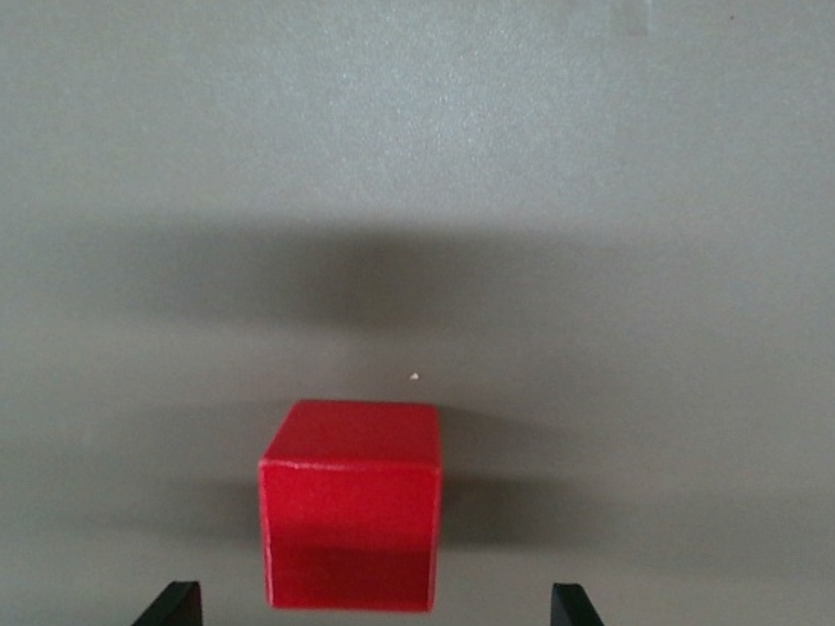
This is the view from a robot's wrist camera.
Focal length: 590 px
Ignore everything else; how wide is the red block @ (347,469)?
Answer:
About 4.8 centimeters
